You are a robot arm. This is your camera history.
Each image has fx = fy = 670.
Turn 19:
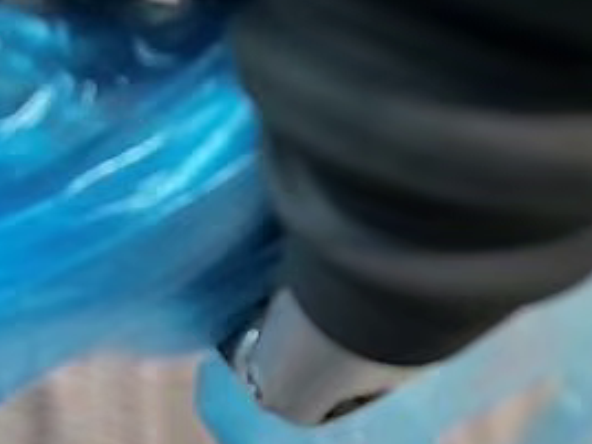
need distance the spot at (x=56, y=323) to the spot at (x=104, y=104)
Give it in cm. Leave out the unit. 3.2
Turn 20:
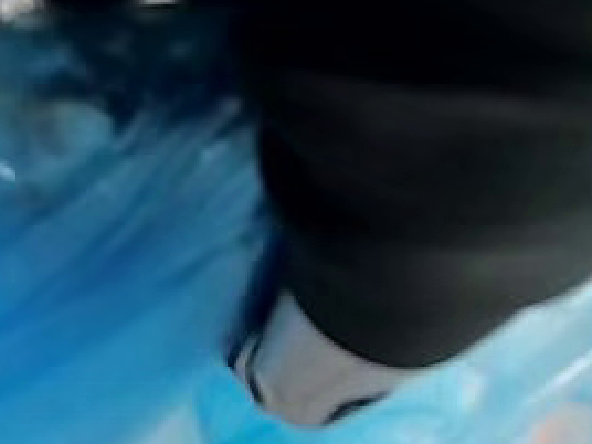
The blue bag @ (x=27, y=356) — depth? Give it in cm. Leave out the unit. 8.5
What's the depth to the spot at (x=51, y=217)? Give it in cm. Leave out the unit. 8.3
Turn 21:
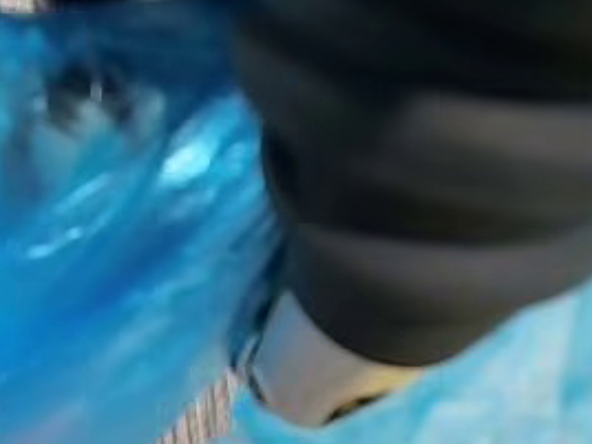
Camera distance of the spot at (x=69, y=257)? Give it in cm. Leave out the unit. 8.8
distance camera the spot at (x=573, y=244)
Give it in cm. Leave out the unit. 7.2
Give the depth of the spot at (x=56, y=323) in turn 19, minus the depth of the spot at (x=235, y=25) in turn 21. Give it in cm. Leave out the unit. 2.3
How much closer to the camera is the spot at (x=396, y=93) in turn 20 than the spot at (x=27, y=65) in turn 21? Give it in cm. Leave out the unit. 2.3
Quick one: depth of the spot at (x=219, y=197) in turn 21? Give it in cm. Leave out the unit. 8.7
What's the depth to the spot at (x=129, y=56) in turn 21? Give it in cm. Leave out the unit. 8.1
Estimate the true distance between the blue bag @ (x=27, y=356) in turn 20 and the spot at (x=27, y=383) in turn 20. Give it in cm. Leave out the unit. 0.4
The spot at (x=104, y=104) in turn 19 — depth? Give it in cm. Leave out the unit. 8.4
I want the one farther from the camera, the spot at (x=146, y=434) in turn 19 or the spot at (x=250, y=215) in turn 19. spot at (x=146, y=434) in turn 19
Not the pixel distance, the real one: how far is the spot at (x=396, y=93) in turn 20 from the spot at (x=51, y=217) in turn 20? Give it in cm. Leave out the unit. 4.7
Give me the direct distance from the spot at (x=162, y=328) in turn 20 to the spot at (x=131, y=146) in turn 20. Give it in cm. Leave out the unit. 2.3
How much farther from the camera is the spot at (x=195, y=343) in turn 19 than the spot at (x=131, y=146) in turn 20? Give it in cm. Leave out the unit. 2.1
